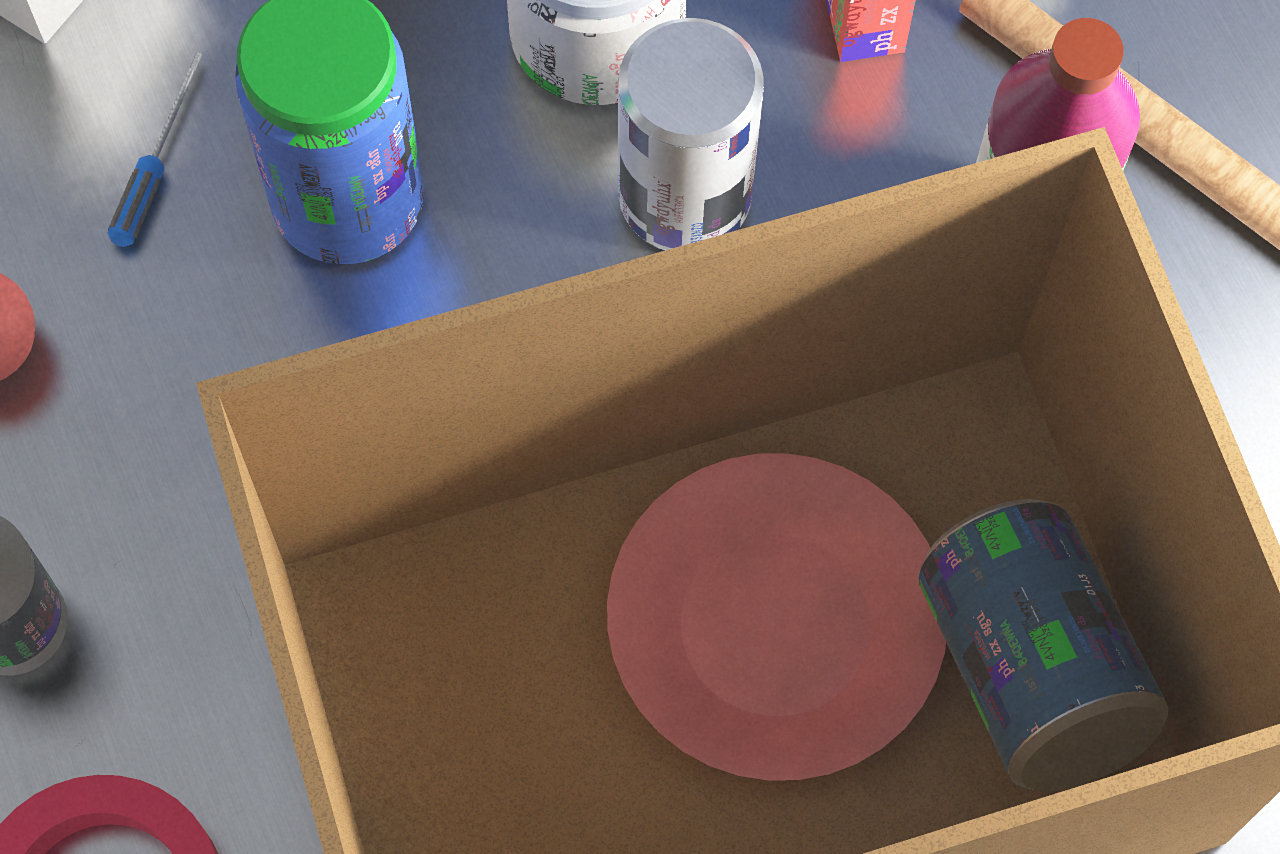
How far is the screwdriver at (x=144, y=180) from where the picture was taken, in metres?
Around 1.28 m

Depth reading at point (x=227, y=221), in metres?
Around 1.29 m

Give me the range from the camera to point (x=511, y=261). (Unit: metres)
Around 1.29 m

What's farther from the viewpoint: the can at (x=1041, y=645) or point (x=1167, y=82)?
Point (x=1167, y=82)

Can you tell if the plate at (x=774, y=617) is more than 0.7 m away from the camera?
Yep

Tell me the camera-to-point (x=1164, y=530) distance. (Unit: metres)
Around 1.12 m

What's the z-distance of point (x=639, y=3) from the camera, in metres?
Around 1.24 m

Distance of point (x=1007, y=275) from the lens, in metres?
Around 1.17 m

